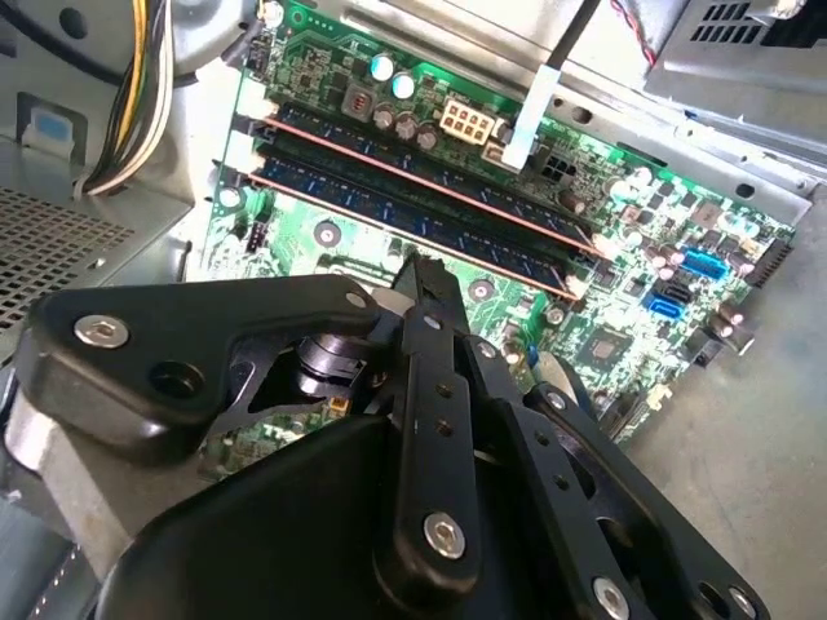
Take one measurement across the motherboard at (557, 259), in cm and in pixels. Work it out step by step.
Physical size ~ 24.4 cm
Edge pixels: (232, 130), (752, 337)
Size in pixels = sqrt((752 - 232)**2 + (337 - 130)**2) = 560 px
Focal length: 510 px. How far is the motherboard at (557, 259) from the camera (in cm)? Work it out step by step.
Depth = focal length * physical size / size in pixels = 510 * 24.4 / 560 = 22.2 cm
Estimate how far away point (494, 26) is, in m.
0.20
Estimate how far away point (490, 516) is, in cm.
8.0
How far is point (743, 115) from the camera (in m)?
0.15
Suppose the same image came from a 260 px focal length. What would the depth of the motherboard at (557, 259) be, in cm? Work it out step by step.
Depth = focal length * physical size / size in pixels = 260 * 24.4 / 560 = 11.3 cm
